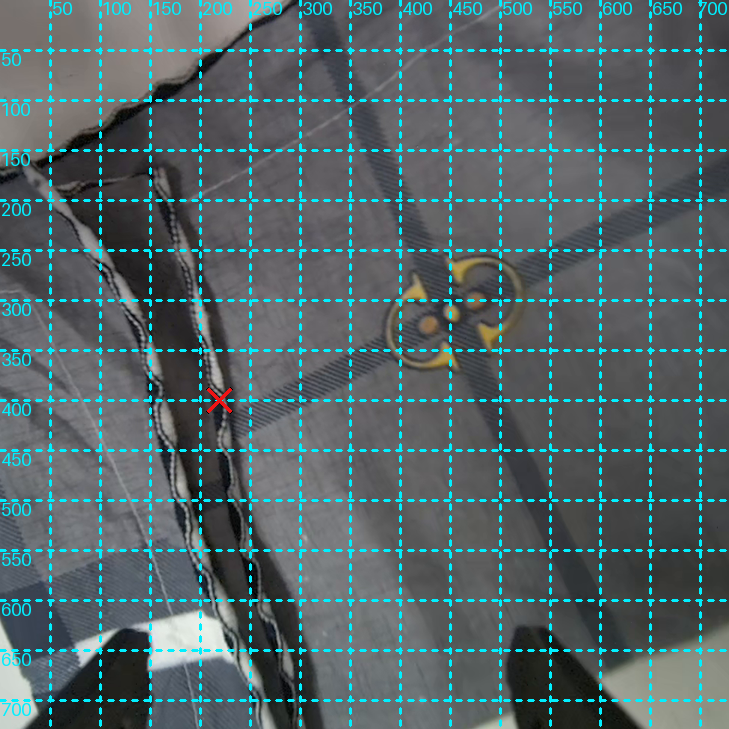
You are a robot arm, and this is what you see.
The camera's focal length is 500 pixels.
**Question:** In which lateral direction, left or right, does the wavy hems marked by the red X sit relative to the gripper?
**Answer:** left

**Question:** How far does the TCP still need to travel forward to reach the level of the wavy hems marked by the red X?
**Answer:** 7.3 centimeters

